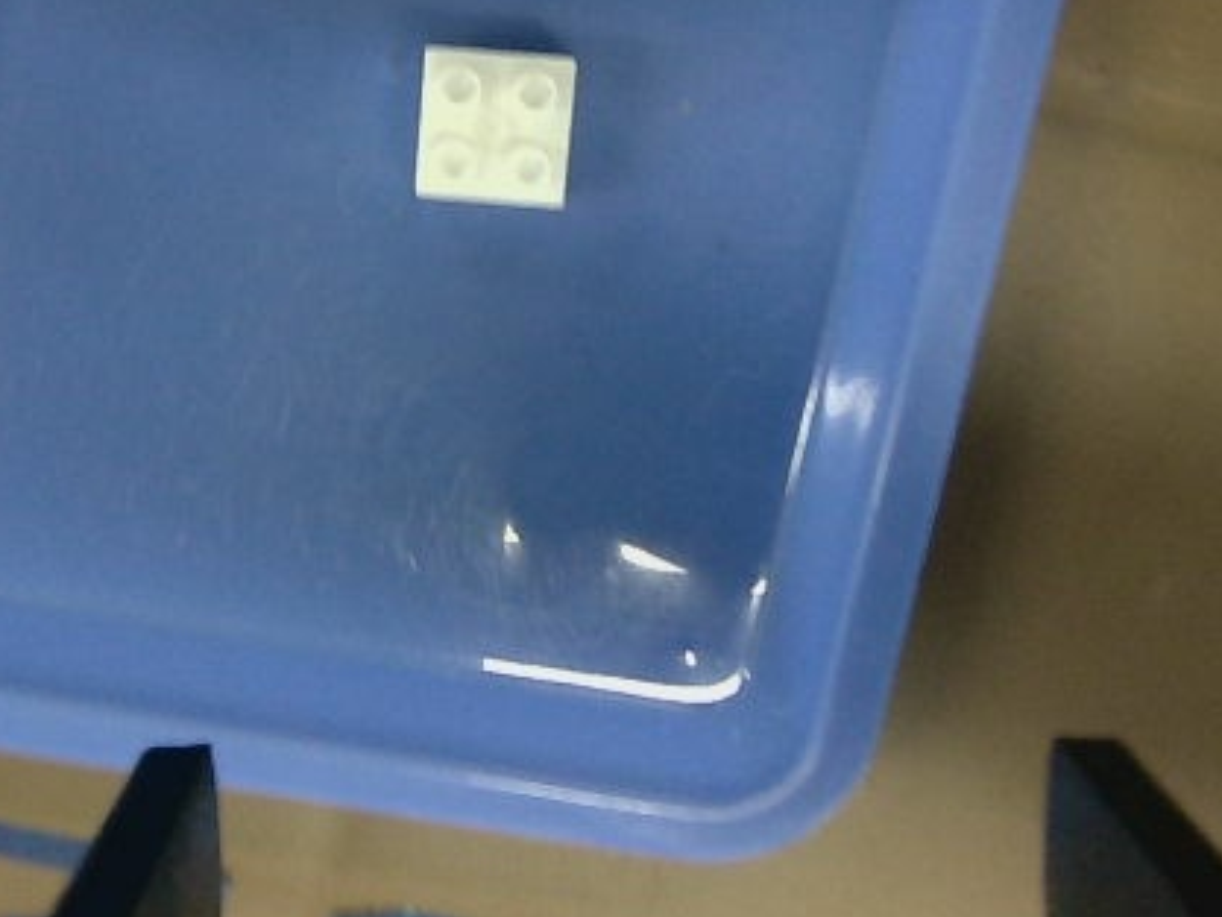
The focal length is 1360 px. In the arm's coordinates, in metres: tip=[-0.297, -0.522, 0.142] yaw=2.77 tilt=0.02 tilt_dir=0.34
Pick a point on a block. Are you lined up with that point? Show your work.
Block: at (496, 106)
Where the gripper would land: (597, 431)
Gap right in the picture ≈ -0.020 m
Gap up in the picture ≈ 0.077 m
Picture right, in the arm's axes = (cos(yaw), sin(yaw)) = (cos(2.77), sin(2.77)) = (-0.932, 0.363)
Picture up, in the arm's axes = (-sin(yaw), cos(yaw)) = (-0.363, -0.932)
Move = gap right · picture right + gap up · picture up = -0.020 · (-0.932, 0.363) + 0.077 · (-0.363, -0.932) = (-0.009, -0.079) m
New position = tip + move = (-0.297, -0.522) + (-0.009, -0.079) = (-0.306, -0.601) m
Length of the move = √((-0.009)² + (-0.079)²) = 0.080 m
Lined up (within 0.02 m)? 0.080 ≥ 0.02, so no
